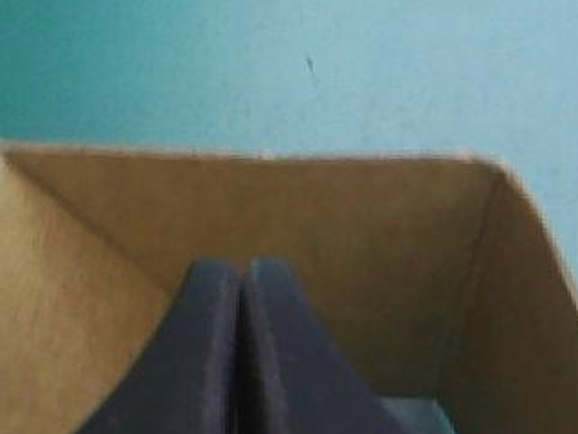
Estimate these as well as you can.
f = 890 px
Which of the surface at x=189, y=92 or the surface at x=224, y=247 is the shorter distance from the camera? Reply in plain English. Comparing the surface at x=189, y=92 with the surface at x=224, y=247, the nearer to the camera is the surface at x=224, y=247.
Roughly how far is the surface at x=224, y=247 from the surface at x=198, y=96 in the actual scene? Reply in plain English. From the surface at x=224, y=247 to the surface at x=198, y=96 it is 5.5 inches.
Report the depth value at the surface at x=123, y=54. Reply in plain English. From the viewpoint of this photo, the surface at x=123, y=54 is 15.3 inches away.
What's the distance from my viewpoint to the surface at x=53, y=87? Reply in plain English. The photo places the surface at x=53, y=87 at a depth of 15.2 inches.
Let me know the depth of the surface at x=281, y=81. Reply in plain English. The distance from the camera to the surface at x=281, y=81 is 15.0 inches.
What distance separates the surface at x=411, y=148 from the camera? Reply in plain English. The z-distance from the camera to the surface at x=411, y=148 is 14.5 inches.
What is the distance between the surface at x=281, y=81 and the surface at x=189, y=92, measured point to point? Reply in plain English. distance from the surface at x=281, y=81 to the surface at x=189, y=92 is roughly 1.6 inches
